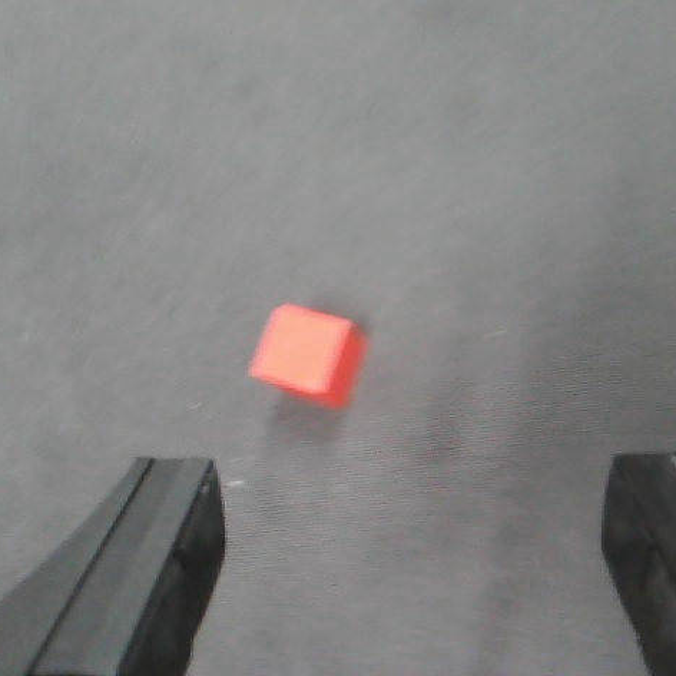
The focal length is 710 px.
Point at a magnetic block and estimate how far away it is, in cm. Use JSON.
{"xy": [310, 353], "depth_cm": 31.6}
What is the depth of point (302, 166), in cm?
39.3
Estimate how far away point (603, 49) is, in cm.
38.4
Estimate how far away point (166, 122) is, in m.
0.421
